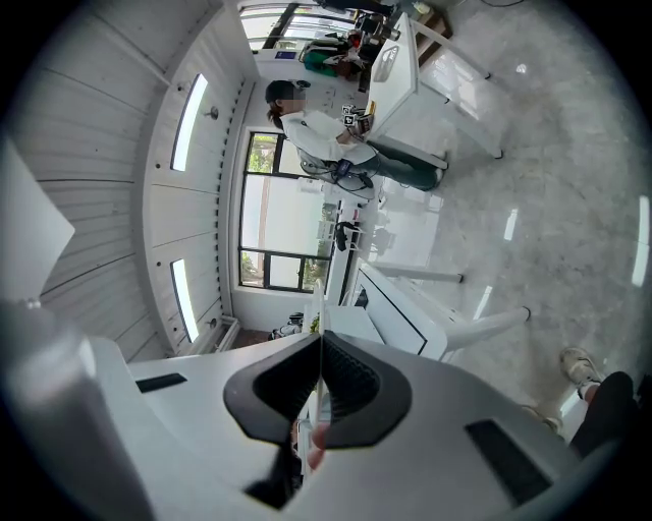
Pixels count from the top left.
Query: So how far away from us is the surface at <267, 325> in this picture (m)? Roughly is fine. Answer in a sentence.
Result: The surface at <267, 325> sits 3.65 m from the camera.
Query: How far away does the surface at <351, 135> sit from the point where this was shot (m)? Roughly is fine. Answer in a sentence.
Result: The surface at <351, 135> sits 0.92 m from the camera.
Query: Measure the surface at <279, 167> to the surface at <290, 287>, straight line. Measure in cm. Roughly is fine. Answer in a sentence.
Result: Measured point to point, the surface at <279, 167> and the surface at <290, 287> are 282 cm apart.
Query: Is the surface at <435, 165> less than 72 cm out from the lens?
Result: nope
